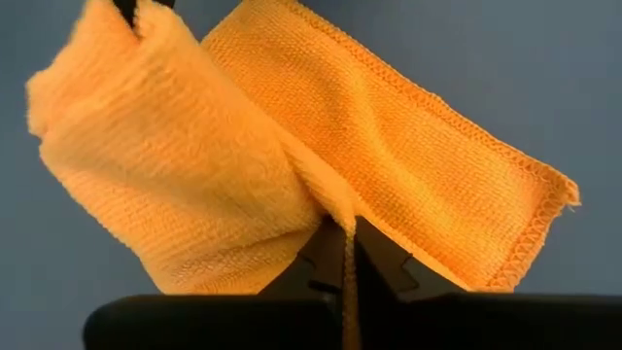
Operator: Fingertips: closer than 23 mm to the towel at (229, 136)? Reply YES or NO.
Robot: NO.
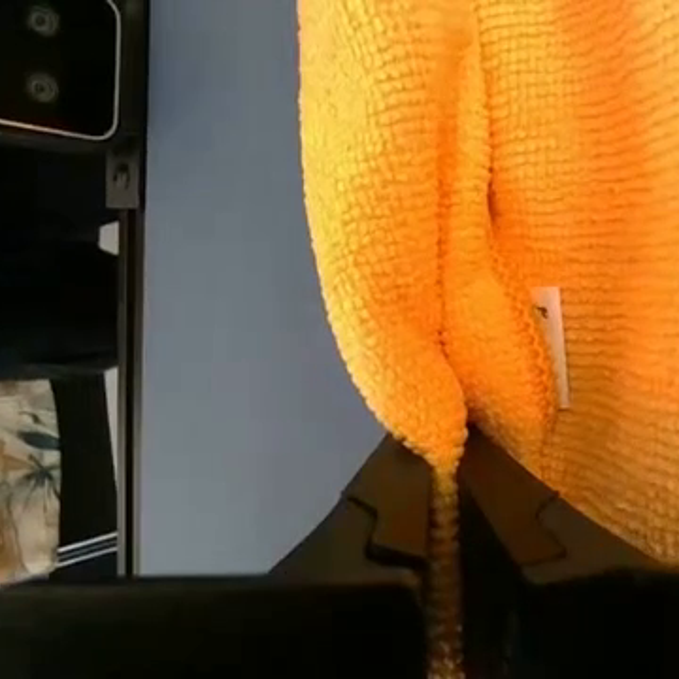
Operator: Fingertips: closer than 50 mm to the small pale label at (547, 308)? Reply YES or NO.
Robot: YES.
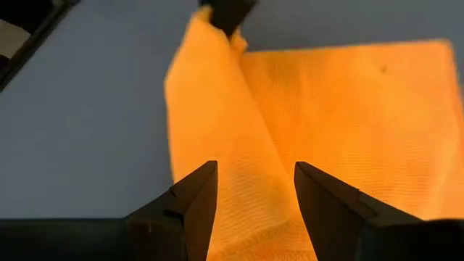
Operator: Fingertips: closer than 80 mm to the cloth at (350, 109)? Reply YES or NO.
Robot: NO.
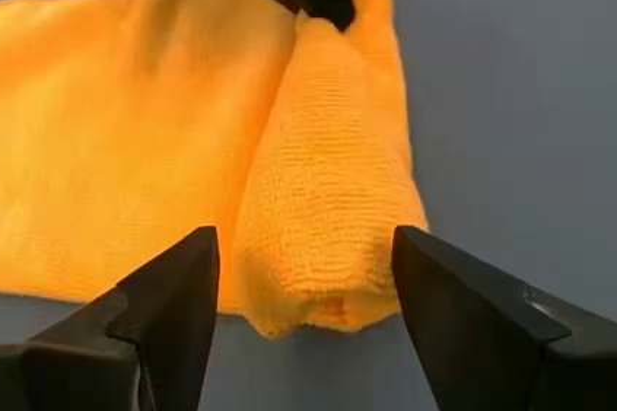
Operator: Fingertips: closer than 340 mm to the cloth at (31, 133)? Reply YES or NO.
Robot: YES.
